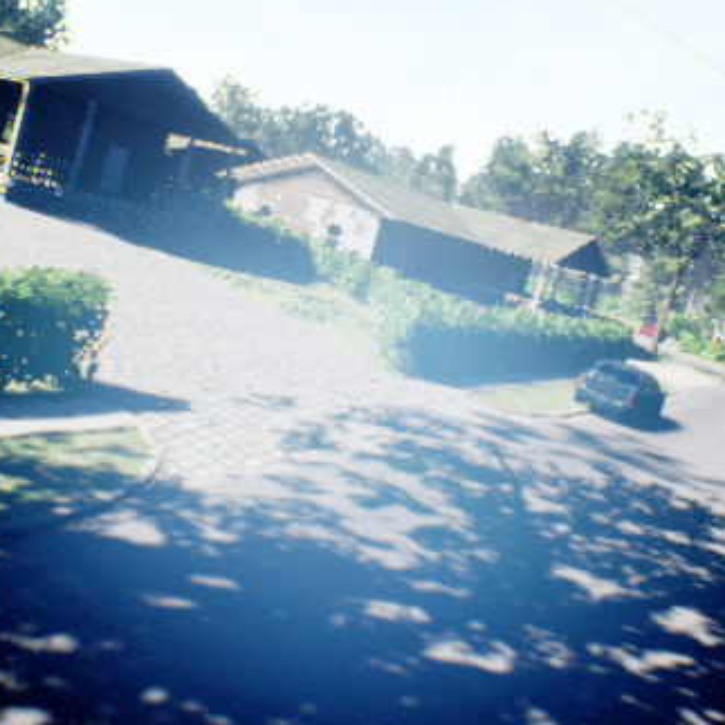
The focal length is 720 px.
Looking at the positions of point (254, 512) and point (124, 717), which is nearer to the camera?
point (124, 717)

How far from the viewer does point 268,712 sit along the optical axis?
20.2 feet

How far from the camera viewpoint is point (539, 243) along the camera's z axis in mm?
42427

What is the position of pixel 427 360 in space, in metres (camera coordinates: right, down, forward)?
(1.87, -0.17, 20.84)

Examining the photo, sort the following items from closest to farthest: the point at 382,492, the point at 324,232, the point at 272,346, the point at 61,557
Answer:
the point at 61,557 → the point at 382,492 → the point at 272,346 → the point at 324,232

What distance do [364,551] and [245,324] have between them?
38.5 feet

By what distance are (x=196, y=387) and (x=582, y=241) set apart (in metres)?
34.3

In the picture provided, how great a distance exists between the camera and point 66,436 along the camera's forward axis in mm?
9971

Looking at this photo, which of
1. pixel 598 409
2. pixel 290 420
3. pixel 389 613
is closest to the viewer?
pixel 389 613

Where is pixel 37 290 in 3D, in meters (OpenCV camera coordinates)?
(-4.86, -1.12, 10.74)

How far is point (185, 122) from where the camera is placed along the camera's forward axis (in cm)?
2942

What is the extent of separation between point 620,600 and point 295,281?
23.0 m

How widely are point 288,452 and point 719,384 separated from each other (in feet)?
126

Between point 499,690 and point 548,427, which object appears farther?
point 548,427

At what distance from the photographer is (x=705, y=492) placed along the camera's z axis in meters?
16.8

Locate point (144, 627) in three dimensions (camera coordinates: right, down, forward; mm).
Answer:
(-1900, 2248, 6754)

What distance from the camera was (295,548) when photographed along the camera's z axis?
8.86 m

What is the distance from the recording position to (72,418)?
10.7 metres

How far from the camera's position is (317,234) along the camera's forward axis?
37.1m

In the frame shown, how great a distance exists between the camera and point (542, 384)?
25.1 meters

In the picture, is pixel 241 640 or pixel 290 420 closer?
pixel 241 640

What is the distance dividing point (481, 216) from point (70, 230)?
29488mm

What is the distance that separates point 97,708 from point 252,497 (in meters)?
4.30
